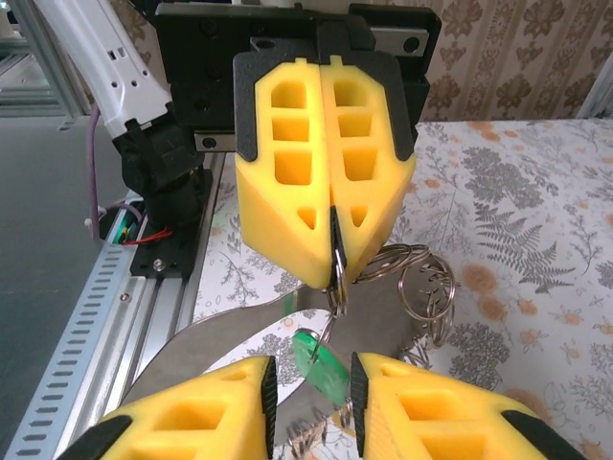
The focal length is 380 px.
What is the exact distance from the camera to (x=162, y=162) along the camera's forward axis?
392 mm

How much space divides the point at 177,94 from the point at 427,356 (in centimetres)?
32.4

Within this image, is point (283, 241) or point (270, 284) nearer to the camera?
point (283, 241)

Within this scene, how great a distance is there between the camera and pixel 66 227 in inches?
19.33

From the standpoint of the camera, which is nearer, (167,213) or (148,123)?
(148,123)

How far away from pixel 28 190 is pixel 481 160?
69.5 centimetres

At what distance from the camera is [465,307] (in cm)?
40.3

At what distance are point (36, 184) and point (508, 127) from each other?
2.571 ft

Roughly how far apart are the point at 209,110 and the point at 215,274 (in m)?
0.31

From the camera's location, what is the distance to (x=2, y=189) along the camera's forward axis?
1.800 ft

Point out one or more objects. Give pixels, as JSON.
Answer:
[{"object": "green key", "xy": [321, 362]}, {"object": "keyring", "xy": [426, 287]}]

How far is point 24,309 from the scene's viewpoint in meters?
0.40

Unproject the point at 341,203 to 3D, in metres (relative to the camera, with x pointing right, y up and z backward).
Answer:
(0.008, 0.007, -0.098)

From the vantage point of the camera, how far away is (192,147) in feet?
0.55

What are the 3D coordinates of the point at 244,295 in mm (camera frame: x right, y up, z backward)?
(-72, -73, -415)

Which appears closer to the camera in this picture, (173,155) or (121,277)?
(173,155)

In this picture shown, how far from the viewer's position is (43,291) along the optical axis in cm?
41.9

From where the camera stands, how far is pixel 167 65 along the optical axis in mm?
129
